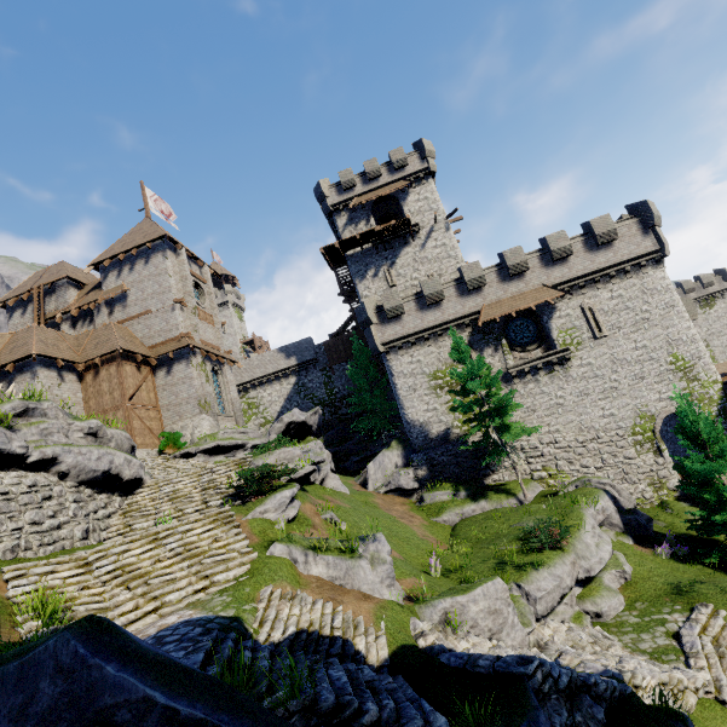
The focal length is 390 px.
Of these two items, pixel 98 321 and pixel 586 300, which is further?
pixel 98 321

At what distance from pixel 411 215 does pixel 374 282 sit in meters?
7.13

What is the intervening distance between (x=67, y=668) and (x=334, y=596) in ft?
23.1

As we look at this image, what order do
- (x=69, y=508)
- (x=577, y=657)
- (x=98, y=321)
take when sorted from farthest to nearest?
(x=98, y=321)
(x=69, y=508)
(x=577, y=657)

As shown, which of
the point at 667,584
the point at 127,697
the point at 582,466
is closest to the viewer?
the point at 127,697

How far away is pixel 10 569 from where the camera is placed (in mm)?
9153

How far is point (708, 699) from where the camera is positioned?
9.90 meters

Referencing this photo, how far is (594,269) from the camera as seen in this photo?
26.5 metres

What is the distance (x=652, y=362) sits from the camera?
2513 cm

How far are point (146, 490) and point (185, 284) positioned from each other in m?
18.5

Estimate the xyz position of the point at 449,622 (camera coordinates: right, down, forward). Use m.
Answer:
(2.33, 7.04, 10.38)

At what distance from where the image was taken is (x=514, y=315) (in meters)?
25.9

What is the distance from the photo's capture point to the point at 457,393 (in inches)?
930

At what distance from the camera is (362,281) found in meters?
35.7

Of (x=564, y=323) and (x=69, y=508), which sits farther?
(x=564, y=323)

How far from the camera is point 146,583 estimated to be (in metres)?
9.66

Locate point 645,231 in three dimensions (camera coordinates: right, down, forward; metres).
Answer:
(18.94, -8.85, 26.39)

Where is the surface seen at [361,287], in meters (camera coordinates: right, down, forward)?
(-0.23, -6.96, 35.58)

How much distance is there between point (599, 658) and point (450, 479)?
44.0ft

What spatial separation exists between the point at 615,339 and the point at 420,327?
12.8 metres

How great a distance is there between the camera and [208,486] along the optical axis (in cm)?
1570

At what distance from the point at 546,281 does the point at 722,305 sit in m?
46.3

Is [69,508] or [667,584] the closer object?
[69,508]
